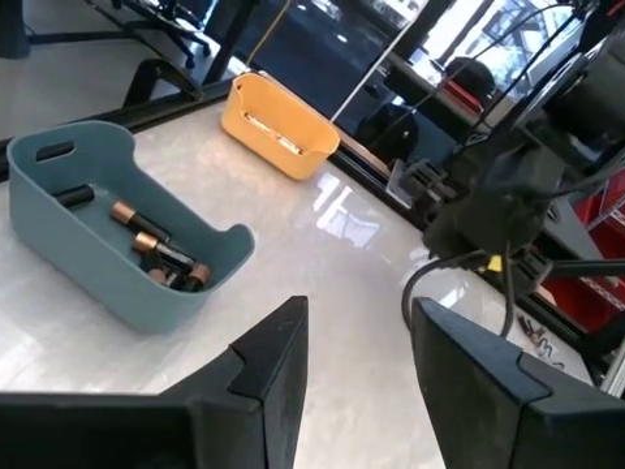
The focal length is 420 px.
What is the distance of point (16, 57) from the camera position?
189.6 centimetres

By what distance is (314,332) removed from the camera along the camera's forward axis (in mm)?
385

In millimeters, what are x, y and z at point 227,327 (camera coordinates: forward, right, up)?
(332, -67, -74)

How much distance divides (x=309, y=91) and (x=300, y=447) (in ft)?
9.79

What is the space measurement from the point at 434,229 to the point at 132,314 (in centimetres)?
27.7

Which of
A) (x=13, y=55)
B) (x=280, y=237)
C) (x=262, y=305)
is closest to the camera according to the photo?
(x=262, y=305)

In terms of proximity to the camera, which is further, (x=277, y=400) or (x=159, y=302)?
(x=159, y=302)

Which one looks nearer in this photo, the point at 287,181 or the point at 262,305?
the point at 262,305

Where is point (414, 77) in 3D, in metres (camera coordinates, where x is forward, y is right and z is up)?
(0.977, 0.236, 0.362)

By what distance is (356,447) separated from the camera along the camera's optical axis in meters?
0.32

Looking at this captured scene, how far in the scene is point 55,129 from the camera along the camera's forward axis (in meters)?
0.29

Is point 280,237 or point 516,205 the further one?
point 280,237

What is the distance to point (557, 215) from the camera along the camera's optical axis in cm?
118.8

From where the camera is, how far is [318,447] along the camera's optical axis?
11.89 inches

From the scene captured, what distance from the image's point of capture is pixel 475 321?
58.4 cm

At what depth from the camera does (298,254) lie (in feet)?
1.50

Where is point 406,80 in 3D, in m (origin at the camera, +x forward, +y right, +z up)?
(0.983, 0.219, 0.359)

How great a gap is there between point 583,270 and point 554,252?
426mm

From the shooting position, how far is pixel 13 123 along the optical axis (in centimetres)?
159.2

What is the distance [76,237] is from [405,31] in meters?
0.89

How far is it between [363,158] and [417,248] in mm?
199

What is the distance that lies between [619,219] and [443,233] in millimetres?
2337

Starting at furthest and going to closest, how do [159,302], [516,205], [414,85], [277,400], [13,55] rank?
1. [13,55]
2. [414,85]
3. [516,205]
4. [159,302]
5. [277,400]
